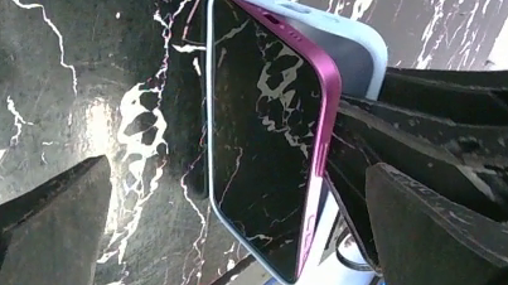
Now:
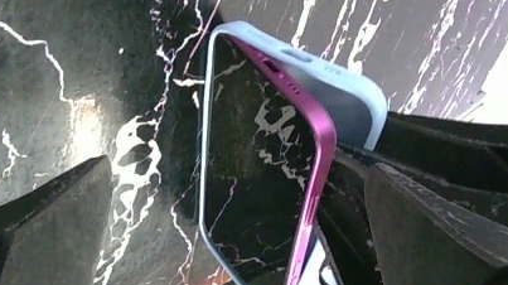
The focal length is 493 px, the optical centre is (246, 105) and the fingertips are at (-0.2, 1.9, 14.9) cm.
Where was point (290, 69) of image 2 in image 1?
[291, 21]
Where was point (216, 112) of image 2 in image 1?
[219, 79]
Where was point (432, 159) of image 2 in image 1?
[437, 105]
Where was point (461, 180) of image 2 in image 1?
[468, 120]
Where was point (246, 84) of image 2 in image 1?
[247, 49]
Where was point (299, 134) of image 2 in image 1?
[300, 99]
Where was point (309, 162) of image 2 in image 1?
[311, 127]
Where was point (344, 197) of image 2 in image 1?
[354, 150]
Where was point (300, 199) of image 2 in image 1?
[304, 167]
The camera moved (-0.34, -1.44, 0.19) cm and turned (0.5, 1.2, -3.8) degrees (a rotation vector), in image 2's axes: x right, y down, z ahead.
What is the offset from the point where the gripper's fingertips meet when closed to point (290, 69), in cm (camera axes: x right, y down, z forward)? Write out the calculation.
In image 1: (291, 21)
Lens distortion: small
With the camera's turn undone = (291, 21) rotated by (-0.5, -1.2, 3.8) degrees = (286, 28)
Disparity in y = 28 − 69 = -41 px
Pixels from centre = 28 − 105 = -77 px
Depth = (focal length × move down − pixels from centre × move ahead) / disparity = (493 × (-1.44) − (-77) × 0.19) / (-41) = (-709.92 − (-14.63)) / (-41) = -695.29 / (-41) = 17.0 cm
Right of the camera = (x − centre x) × depth / focal length = (290 − 246) × 17.0 / 493 = 1.5 cm
Down from the camera = (y − centre y) × depth / focal length = (69 − 105) × 17.0 / 493 = -1.2 cm
Offset = (right, down, depth) − fingertips = (1.5, -1.2, 17.0) − (-0.2, 1.9, 14.9) = (1.7, -3.1, 2.1) cm
Between the fingers? no
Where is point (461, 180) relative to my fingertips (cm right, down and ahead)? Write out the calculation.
In image 1: (468, 120)
Lens distortion: small
With the camera's turn undone = (468, 120) rotated by (-0.5, -1.2, 3.8) degrees = (454, 138)
Disparity in y = 138 − 180 = -42 px
Pixels from centre = 138 − 105 = 33 px
Depth = (focal length × move down − pixels from centre × move ahead) / disparity = (493 × (-1.44) − 33 × 0.19) / (-42) = (-709.92 − 6.27) / (-42) = -716.19 / (-42) = 17.1 cm
Right of the camera = (x − centre x) × depth / focal length = (461 − 246) × 17.1 / 493 = 7.5 cm
Down from the camera = (y − centre y) × depth / focal length = (180 − 105) × 17.1 / 493 = 2.6 cm
Offset = (right, down, depth) − fingertips = (7.5, 2.6, 17.1) − (-0.2, 1.9, 14.9) = (7.7, 0.7, 2.2) cm
Between the fingers? no
